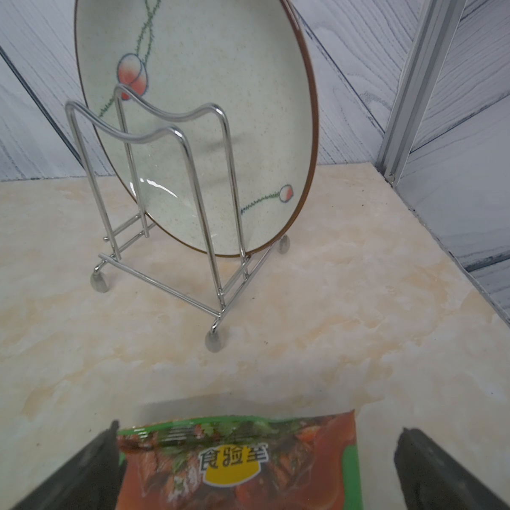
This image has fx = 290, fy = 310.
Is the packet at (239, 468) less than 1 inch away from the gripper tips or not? no
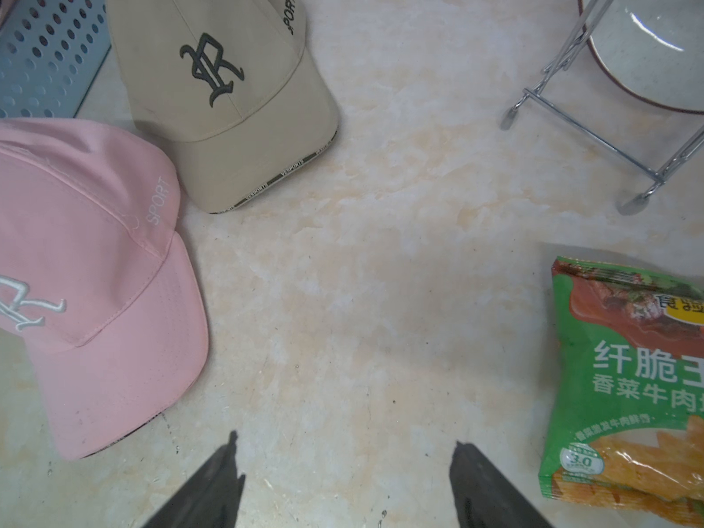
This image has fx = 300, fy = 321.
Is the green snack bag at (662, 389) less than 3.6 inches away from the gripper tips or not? no
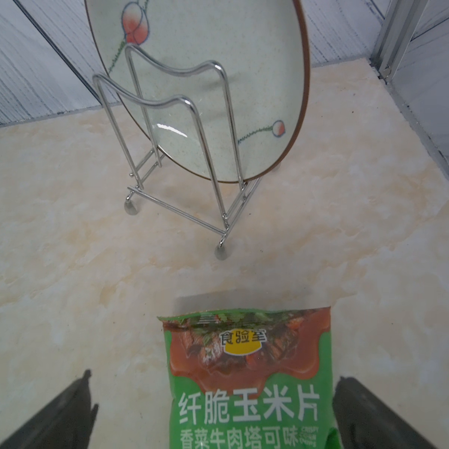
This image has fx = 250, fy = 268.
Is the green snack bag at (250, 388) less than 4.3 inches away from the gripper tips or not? yes
